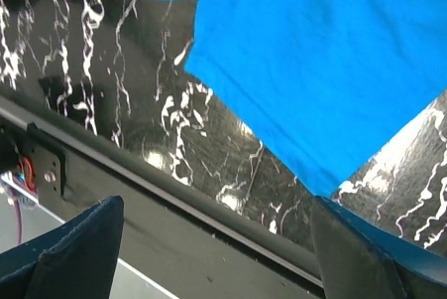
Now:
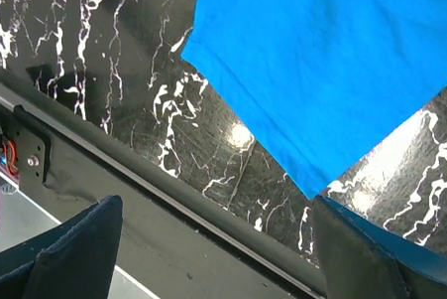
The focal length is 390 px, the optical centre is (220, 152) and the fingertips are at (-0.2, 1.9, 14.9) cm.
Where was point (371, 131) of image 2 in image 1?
[377, 133]
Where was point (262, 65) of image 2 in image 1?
[264, 72]
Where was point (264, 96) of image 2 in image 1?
[268, 103]
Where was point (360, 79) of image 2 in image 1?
[362, 82]
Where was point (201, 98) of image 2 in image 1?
[207, 108]
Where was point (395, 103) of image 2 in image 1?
[399, 105]
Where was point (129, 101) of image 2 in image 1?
[137, 115]
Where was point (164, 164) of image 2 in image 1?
[176, 173]
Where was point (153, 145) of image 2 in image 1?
[164, 155]
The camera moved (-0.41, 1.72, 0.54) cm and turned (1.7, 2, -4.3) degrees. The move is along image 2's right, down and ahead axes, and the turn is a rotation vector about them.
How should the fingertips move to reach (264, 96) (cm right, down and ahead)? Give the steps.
Same point in image 1: (268, 103)
Lens distortion: small
Corrected for the turn = (268, 103) rotated by (-1.7, -2, 4.3) degrees = (257, 118)
Disparity in y = 118 - 96 = 22 px
Pixels from centre = 118 - 152 = -34 px
Depth = (focal length * move down - pixels from centre * move ahead) / disparity = (390 * 1.72 - (-34) * 0.54) / 22 = (670.8 - (-18.36)) / 22 = 689.16 / 22 = 31.3 cm
Right of the camera = (x - centre x) * depth / focal length = (264 - 220) * 31.3 / 390 = 3.5 cm
Down from the camera = (y - centre y) * depth / focal length = (96 - 152) * 31.3 / 390 = -4.5 cm
Offset = (right, down, depth) - fingertips = (3.5, -4.5, 31.3) - (-0.2, 1.9, 14.9) = (3.7, -6.4, 16.4) cm
If I closed now, would that point be between the fingertips? no
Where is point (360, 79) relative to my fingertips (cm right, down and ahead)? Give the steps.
Same point in image 1: (362, 82)
Lens distortion: small
Corrected for the turn = (362, 82) rotated by (-1.7, -2, 4.3) degrees = (351, 105)
Disparity in y = 105 - 79 = 26 px
Pixels from centre = 105 - 152 = -47 px
Depth = (focal length * move down - pixels from centre * move ahead) / disparity = (390 * 1.72 - (-47) * 0.54) / 26 = (670.8 - (-25.38)) / 26 = 696.18 / 26 = 26.8 cm
Right of the camera = (x - centre x) * depth / focal length = (360 - 220) * 26.8 / 390 = 9.6 cm
Down from the camera = (y - centre y) * depth / focal length = (79 - 152) * 26.8 / 390 = -5.0 cm
Offset = (right, down, depth) - fingertips = (9.6, -5.0, 26.8) - (-0.2, 1.9, 14.9) = (9.8, -6.9, 11.9) cm
If I closed now, would that point be between the fingertips? no
